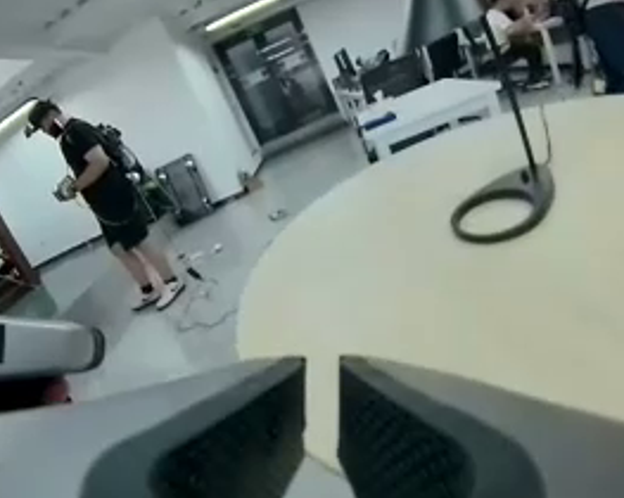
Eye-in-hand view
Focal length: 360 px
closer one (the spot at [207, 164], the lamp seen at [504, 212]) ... the lamp seen at [504, 212]
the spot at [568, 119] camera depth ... 0.68 meters
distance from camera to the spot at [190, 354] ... 1.99 meters
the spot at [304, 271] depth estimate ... 0.64 meters
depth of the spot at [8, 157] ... 4.06 meters
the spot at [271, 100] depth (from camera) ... 4.69 meters
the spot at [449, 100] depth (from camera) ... 1.35 meters
